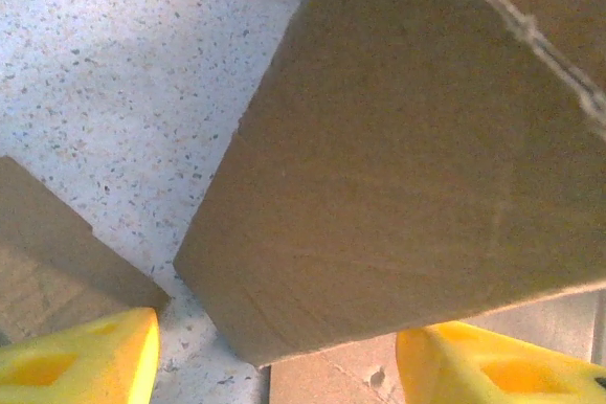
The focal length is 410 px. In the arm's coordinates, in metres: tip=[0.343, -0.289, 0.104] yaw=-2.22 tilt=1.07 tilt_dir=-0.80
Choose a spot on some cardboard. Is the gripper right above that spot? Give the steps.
Cardboard: at (23, 268)
Where the gripper would land: (219, 383)
Gap right in the image ≈ -0.086 m
Gap up in the image ≈ 0.039 m
Image right, in the arm's axes = (cos(yaw), sin(yaw)) = (cos(-2.22), sin(-2.22)) = (-0.605, -0.797)
Image up, in the arm's axes = (-sin(yaw), cos(yaw)) = (0.797, -0.605)
Move = gap right × image right + gap up × image up = -0.086 × (-0.605, -0.797) + 0.039 × (0.797, -0.605) = (0.083, 0.045) m
Goal = tip + move = (0.343, -0.289) + (0.083, 0.045) = (0.426, -0.244) m
Distance to move = √(0.083² + 0.045²) = 0.094 m
Lined up (within 0.02 m)? 0.094 ≥ 0.02, so no
